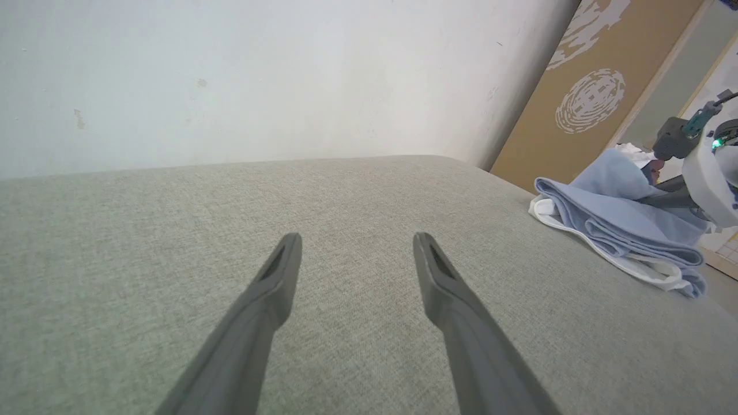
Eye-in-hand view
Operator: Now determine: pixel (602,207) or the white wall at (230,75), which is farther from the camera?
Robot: The white wall at (230,75).
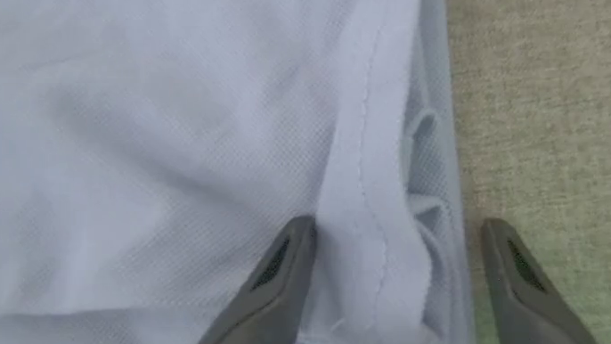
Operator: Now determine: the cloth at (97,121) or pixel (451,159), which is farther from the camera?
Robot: The cloth at (97,121).
